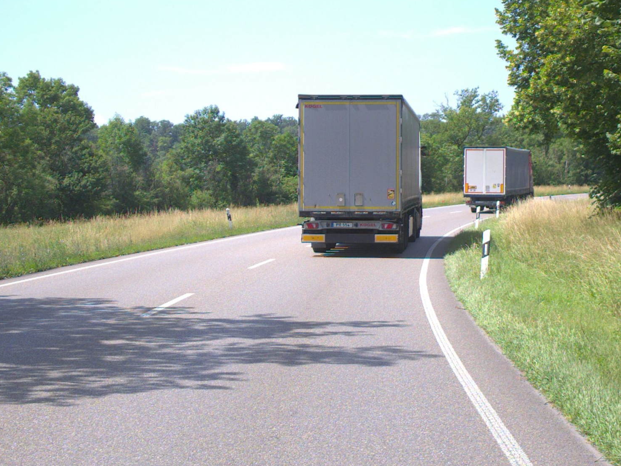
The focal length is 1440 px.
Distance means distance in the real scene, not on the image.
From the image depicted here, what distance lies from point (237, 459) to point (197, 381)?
3.49 meters

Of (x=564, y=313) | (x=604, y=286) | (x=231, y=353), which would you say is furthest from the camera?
(x=604, y=286)

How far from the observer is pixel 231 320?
17.8 m

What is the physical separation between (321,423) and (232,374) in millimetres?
2742

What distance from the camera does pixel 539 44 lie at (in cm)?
3214

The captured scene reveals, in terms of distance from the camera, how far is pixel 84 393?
441 inches

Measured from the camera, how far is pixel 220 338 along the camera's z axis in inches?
607

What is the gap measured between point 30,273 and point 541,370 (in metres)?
17.2

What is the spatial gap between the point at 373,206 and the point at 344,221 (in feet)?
2.49

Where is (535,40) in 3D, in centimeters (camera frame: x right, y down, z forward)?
(501, -426, 3199)

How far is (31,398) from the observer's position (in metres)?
10.9

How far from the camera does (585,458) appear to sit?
28.1 feet

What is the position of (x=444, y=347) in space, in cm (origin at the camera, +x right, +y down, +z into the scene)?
(137, 117, 1479)

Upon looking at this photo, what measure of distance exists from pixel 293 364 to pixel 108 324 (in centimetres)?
431

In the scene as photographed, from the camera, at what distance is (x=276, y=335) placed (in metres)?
16.0

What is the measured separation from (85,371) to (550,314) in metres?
6.94

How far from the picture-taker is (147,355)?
1402 cm

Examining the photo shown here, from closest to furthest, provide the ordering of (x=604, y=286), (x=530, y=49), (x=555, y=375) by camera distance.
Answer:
(x=555, y=375)
(x=604, y=286)
(x=530, y=49)

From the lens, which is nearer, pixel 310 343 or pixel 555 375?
pixel 555 375

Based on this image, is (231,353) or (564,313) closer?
(231,353)

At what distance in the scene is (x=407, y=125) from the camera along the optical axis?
33992 mm

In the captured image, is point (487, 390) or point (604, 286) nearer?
point (487, 390)

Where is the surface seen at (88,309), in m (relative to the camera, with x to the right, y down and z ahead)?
(-2.95, 1.01, 19.14)
